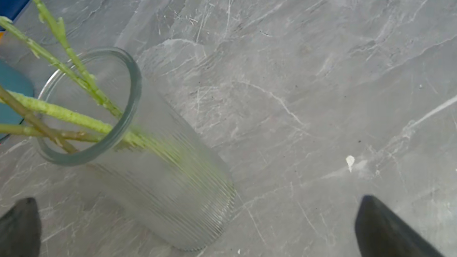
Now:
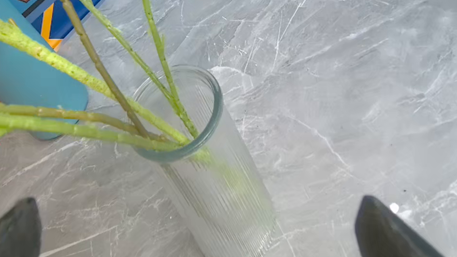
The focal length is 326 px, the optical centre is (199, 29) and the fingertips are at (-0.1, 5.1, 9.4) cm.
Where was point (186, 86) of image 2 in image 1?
[101, 71]
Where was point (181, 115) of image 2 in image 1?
[105, 103]
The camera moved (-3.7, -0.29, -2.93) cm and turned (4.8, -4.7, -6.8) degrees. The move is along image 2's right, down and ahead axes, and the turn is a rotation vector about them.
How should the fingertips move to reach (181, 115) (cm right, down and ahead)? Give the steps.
Match in image 1: (105, 103)
Lens distortion: small
With the camera's turn undone = (105, 103) rotated by (-4.8, 4.7, 6.8) degrees = (122, 120)
Parallax in x = 122 - 181 = -59 px
Pixels from centre = 122 - 199 = -77 px
Depth = (focal length * move right - pixels from centre * move ahead) / parallax = (326 * (-3.7) - (-77) * (-2.93)) / (-59) = (-1206.2 - 225.61) / (-59) = -1431.81 / (-59) = 24.3 cm
Right of the camera ~ -1.3 cm
Down from the camera ~ 6.0 cm
Offset = (right, down, depth) - fingertips = (-1.3, 6.0, 24.3) - (-0.1, 5.1, 9.4) = (-1.2, 0.9, 14.9) cm
If I closed now, would that point be between the fingertips? no
